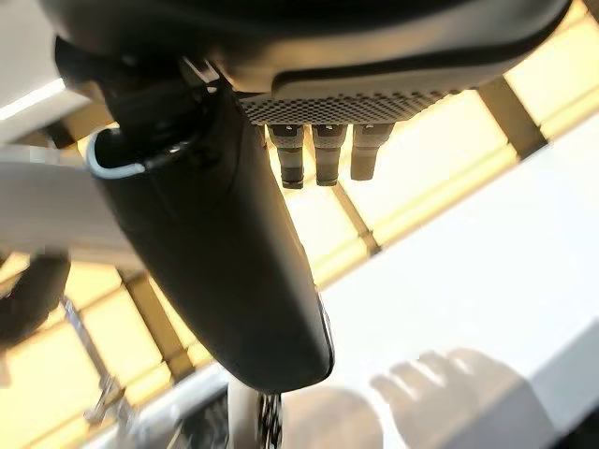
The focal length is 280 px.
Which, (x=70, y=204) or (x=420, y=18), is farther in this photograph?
(x=70, y=204)

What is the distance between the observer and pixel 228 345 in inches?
3.28

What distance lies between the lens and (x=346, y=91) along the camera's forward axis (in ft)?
0.208

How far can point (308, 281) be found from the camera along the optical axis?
8.9cm

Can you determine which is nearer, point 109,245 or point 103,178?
point 103,178

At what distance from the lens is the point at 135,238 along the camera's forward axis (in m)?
0.063

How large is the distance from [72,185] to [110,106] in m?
0.141

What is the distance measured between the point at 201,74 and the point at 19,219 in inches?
7.64

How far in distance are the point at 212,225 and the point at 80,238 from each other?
185 mm

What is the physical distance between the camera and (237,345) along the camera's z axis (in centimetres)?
8.3

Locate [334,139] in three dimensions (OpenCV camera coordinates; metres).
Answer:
(0.018, -0.047, 0.141)

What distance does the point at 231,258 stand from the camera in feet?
0.216

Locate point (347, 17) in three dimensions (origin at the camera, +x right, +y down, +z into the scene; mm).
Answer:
(8, -36, 47)

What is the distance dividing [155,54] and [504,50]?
0.060 meters

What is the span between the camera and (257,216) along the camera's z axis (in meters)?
0.066

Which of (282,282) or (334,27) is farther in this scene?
(282,282)

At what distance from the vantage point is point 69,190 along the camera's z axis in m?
0.161

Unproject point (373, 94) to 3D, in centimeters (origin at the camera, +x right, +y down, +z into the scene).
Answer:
(1.7, -3.2, 6.5)

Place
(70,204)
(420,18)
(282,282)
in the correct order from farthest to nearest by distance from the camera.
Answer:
1. (70,204)
2. (282,282)
3. (420,18)

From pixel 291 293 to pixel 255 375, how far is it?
0.113ft

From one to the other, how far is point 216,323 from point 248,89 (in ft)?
0.195

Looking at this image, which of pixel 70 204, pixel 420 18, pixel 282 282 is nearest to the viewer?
pixel 420 18

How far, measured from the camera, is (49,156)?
0.154 m
